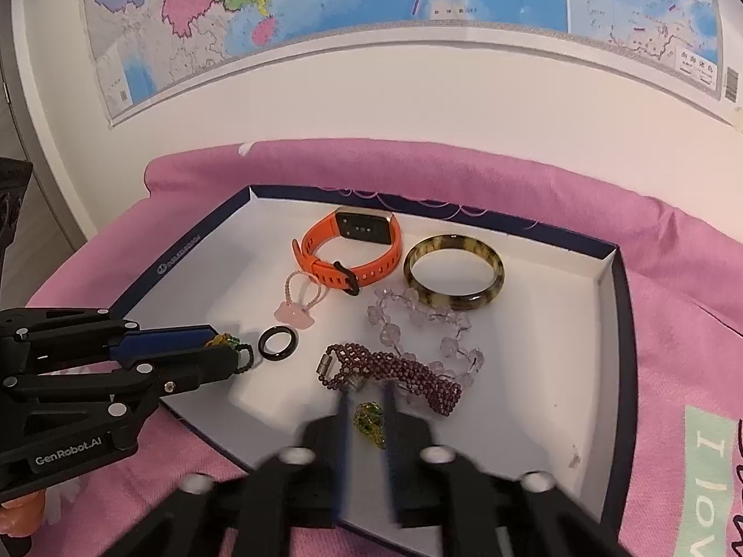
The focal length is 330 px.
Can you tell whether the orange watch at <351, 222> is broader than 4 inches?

Nope

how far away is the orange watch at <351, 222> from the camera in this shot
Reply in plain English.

The range from the camera to the orange watch at <351, 222> is 8.6 inches.

